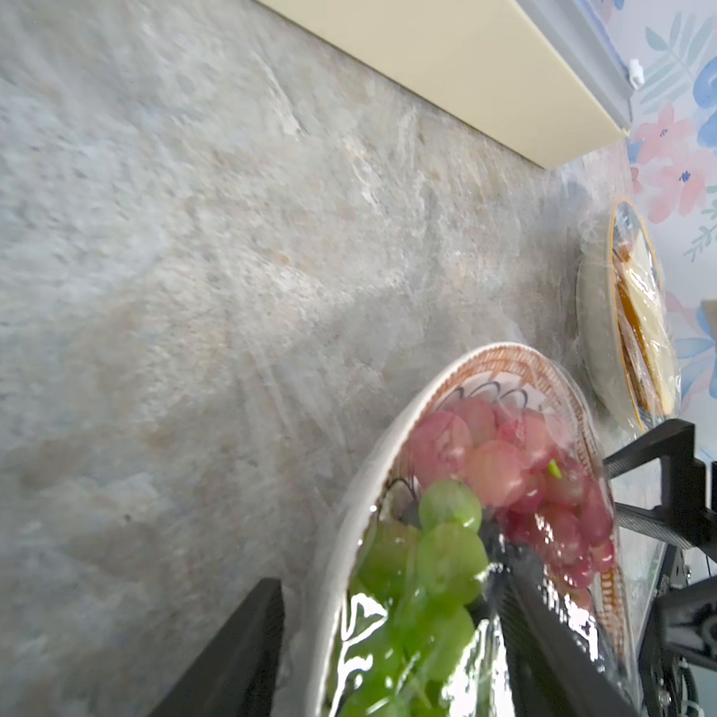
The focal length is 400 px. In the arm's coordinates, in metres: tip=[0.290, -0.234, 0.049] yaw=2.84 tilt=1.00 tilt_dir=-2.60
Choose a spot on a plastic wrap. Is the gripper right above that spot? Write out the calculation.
Plastic wrap: pixel (536, 511)
Where the gripper would land: (366, 582)
Offset right in the picture ≈ 0.069 m
Offset up in the picture ≈ 0.011 m
Picture right, in the arm's axes = (cos(yaw), sin(yaw)) = (cos(2.84), sin(2.84)) = (-0.955, 0.297)
Picture up, in the arm's axes = (-sin(yaw), cos(yaw)) = (-0.297, -0.955)
Move = offset right * picture right + offset up * picture up = 0.069 * (-0.955, 0.297) + 0.011 * (-0.297, -0.955) = (-0.069, 0.010) m
Target = tip + move = (0.290, -0.234) + (-0.069, 0.010) = (0.221, -0.224) m
Length of the move = sqrt((-0.069)^2 + 0.010^2) = 0.070 m
Lined up (within 0.02 m)? 0.070 >= 0.02, so no
